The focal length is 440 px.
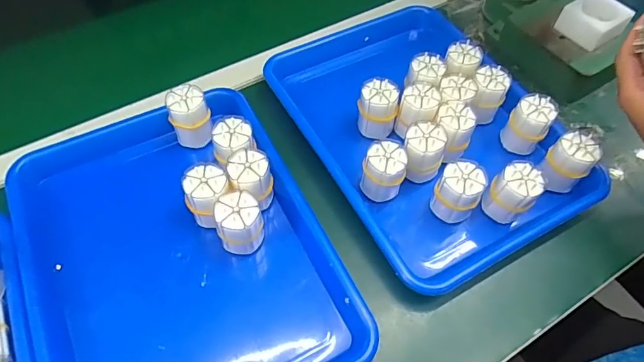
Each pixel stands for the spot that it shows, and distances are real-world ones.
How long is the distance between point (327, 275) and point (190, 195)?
0.459ft

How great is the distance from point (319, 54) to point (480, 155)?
0.232m

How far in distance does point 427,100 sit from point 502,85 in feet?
0.278

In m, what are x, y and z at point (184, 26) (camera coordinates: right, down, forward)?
(-0.251, -0.281, 0.810)

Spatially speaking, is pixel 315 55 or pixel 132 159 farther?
pixel 315 55

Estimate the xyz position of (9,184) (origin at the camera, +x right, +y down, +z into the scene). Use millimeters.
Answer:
(-303, 3, 431)

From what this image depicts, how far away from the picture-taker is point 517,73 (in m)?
0.566

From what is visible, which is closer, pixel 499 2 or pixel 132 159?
pixel 132 159

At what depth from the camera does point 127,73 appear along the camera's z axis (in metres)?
0.804

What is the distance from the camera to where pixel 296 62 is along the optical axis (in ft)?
1.782

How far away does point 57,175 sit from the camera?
0.451 m

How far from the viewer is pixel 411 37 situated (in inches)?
23.35

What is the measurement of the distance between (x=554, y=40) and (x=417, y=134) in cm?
25.3

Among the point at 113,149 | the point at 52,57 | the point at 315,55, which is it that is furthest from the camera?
the point at 52,57

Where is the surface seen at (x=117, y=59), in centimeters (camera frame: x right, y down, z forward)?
(-35.9, -21.4, 78.3)

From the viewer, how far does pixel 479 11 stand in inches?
24.79

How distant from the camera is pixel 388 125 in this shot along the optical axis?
487 millimetres

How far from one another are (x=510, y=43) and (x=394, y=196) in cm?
27.3

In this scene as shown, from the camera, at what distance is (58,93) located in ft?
2.515

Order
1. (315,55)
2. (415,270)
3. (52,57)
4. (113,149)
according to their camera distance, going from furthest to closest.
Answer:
1. (52,57)
2. (315,55)
3. (113,149)
4. (415,270)

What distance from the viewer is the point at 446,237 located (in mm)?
437

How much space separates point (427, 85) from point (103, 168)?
351 millimetres

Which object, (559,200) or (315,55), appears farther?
(315,55)
